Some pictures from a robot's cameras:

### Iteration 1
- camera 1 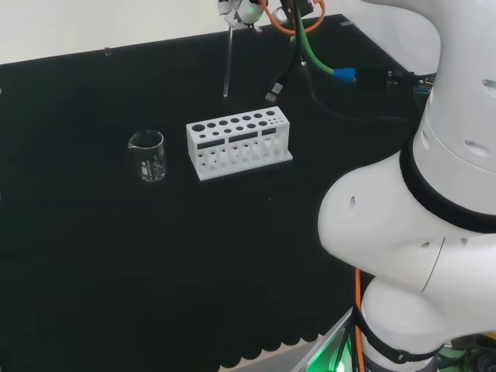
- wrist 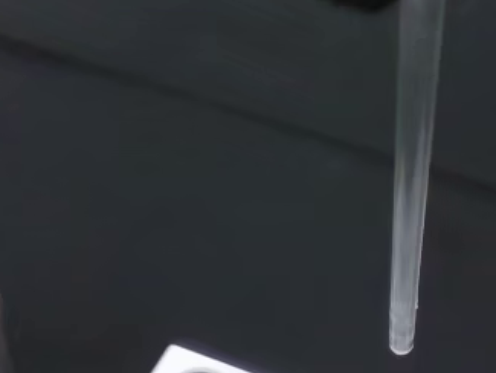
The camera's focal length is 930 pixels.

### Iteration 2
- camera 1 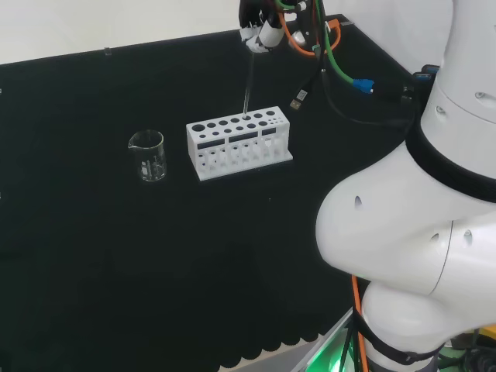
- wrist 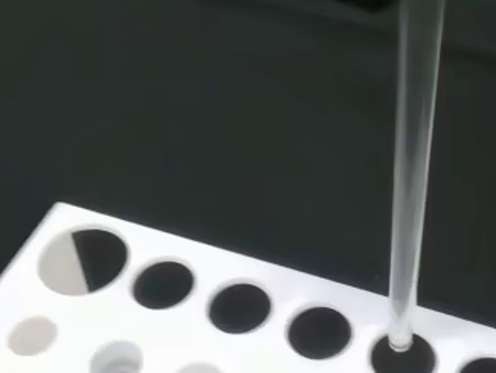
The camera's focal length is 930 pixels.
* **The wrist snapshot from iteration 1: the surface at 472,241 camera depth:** 55.0 cm
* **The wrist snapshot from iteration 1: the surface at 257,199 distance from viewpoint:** 57.4 cm
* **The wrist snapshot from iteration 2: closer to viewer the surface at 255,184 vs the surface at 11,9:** the surface at 255,184
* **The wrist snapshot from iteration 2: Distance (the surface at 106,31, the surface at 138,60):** 3.5 cm
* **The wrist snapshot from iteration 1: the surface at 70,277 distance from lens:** 53.2 cm
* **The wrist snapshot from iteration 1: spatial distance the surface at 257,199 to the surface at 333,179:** 5.1 cm
